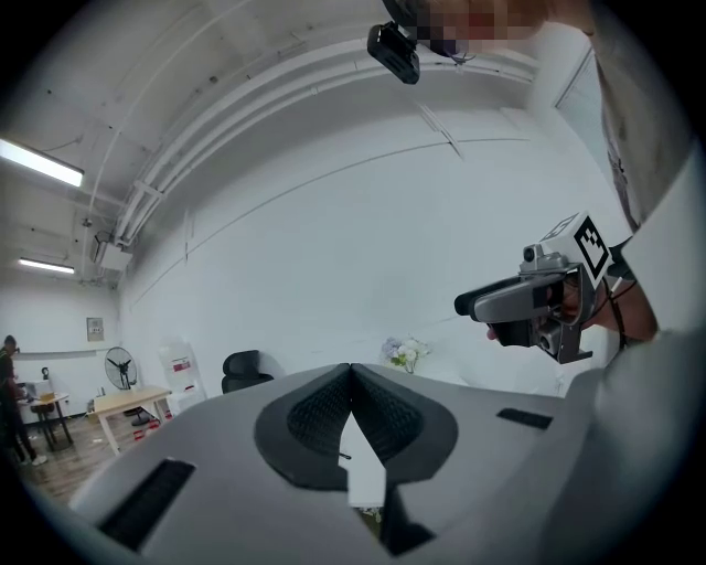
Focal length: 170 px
Estimate the distance between the camera and the spot at pixel column 253, row 193. Answer in mm. -> 1082 mm.
Estimate the distance between the camera and the spot at pixel column 225, row 201. Answer in mm. -> 1145 mm.
Estimate the distance between the camera and the spot at pixel column 345, row 265. Answer in mm. -> 889 mm.
Estimate the distance between the camera and the spot at pixel column 496, row 209. Answer in mm. -> 741 mm.
Estimate the distance between the camera and the spot at pixel column 220, row 204. Answer in mm. -> 1159 mm.
Estimate the distance between the camera and the spot at pixel column 378, row 287. Answer in mm. -> 843 mm.
